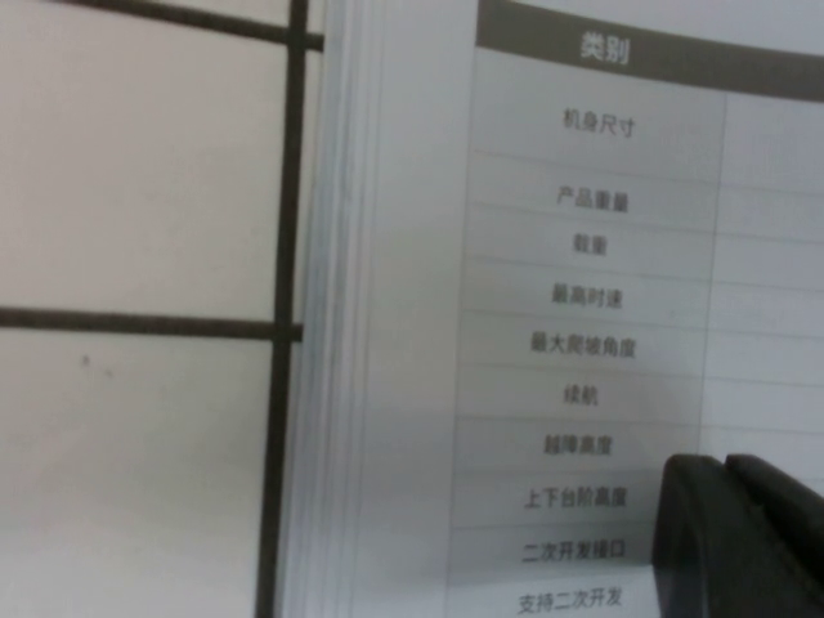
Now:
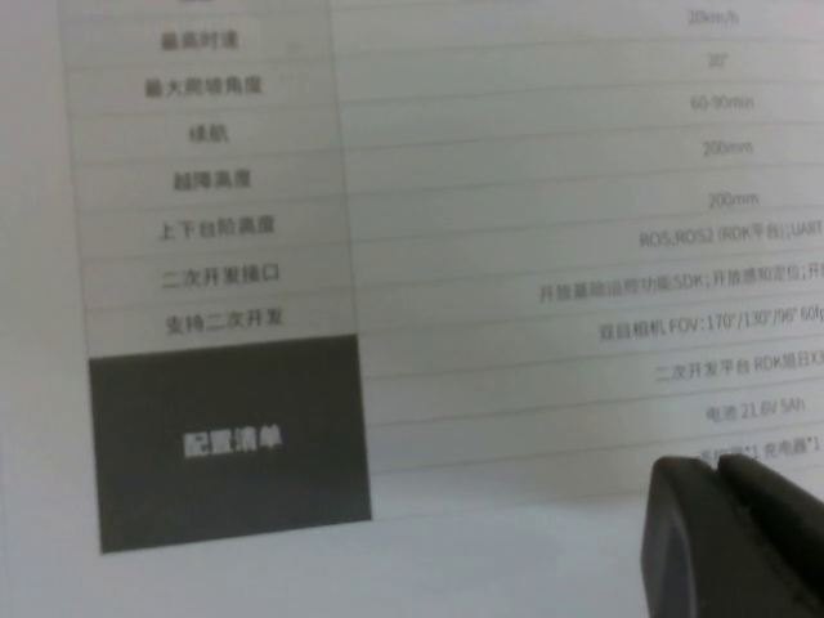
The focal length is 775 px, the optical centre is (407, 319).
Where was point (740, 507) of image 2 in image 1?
on the gripper
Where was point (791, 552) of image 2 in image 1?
on the gripper
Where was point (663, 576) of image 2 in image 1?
on the gripper
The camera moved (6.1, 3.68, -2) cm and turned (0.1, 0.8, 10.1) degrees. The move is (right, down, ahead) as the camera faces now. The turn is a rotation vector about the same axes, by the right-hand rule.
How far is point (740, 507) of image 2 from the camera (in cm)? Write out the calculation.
Match in image 1: it moves with the camera, so can't triangulate
Depth ≈ 9.4 cm
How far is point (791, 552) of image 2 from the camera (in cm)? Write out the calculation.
Match in image 1: it moves with the camera, so can't triangulate
Depth ≈ 8.8 cm
